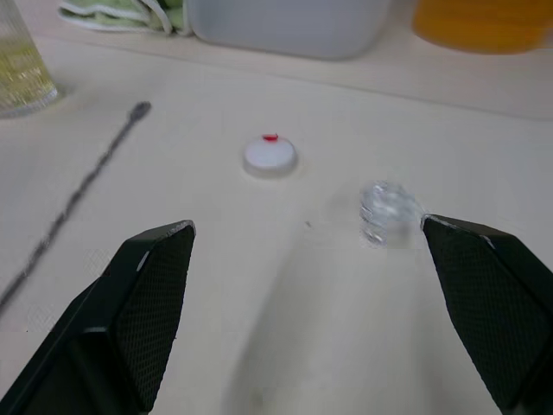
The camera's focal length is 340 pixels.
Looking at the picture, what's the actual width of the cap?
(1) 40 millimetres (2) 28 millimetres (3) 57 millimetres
(1) 40 millimetres
